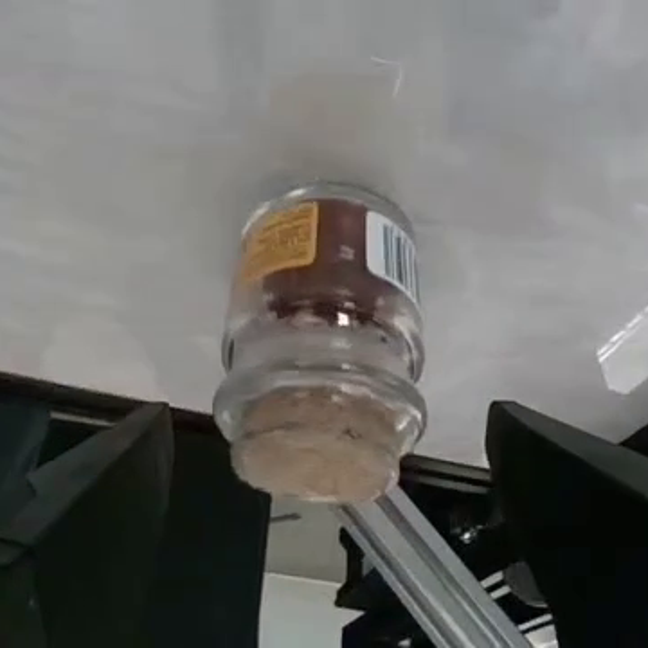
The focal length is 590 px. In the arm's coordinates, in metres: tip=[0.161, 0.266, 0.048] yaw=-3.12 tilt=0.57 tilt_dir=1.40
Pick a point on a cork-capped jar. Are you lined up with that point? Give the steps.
Cork-capped jar: pixel (323, 342)
Where the gripper would land: (338, 425)
Gap right in the image ≈ -0.005 m
Gap up in the image ≈ 0.005 m
Image right, in the arm's axes = (cos(yaw), sin(yaw)) = (cos(-3.12), sin(-3.12)) = (-1.000, -0.022)
Image up, in the arm's axes = (-sin(yaw), cos(yaw)) = (0.022, -1.000)
Move = gap right * image right + gap up * image up = -0.005 * (-1.000, -0.022) + 0.005 * (0.022, -1.000) = (0.005, -0.005) m
Target = tip + move = (0.161, 0.266) + (0.005, -0.005) = (0.166, 0.261) m
Distance to move = sqrt(0.005^2 + (-0.005)^2) = 0.007 m
Lined up (within 0.02 m)? 0.007 < 0.02, so yes
